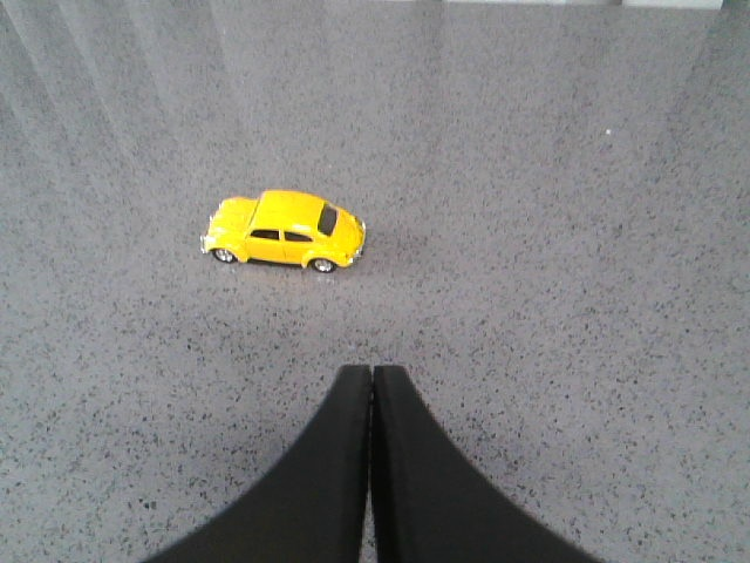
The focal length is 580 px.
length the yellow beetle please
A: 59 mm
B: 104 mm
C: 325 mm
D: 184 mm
B
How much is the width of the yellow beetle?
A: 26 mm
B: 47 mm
B
